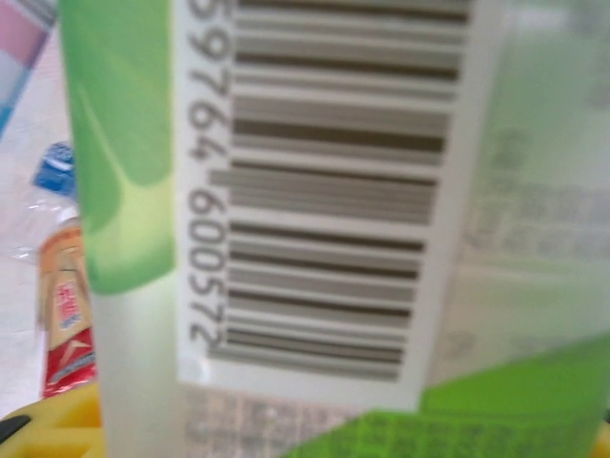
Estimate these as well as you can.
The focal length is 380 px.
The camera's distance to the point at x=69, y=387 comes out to 24.1 cm.
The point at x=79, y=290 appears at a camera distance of 27.7 cm.
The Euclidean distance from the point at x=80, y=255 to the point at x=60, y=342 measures 7.0 cm.
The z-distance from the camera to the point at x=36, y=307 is 39.5 cm.
